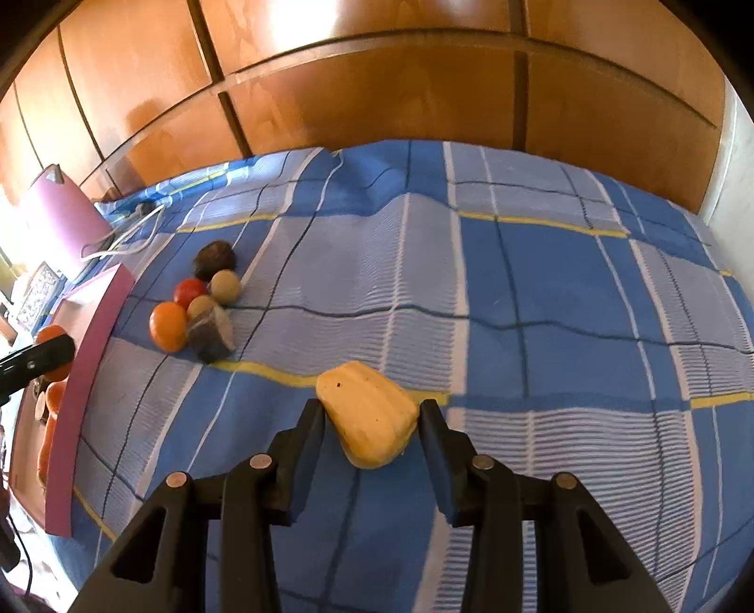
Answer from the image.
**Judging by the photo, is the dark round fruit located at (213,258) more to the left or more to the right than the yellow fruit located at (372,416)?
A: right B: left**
B: left

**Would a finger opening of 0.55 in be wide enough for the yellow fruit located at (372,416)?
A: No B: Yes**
A: No

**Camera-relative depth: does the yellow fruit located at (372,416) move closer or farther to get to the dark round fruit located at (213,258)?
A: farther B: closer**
A: farther

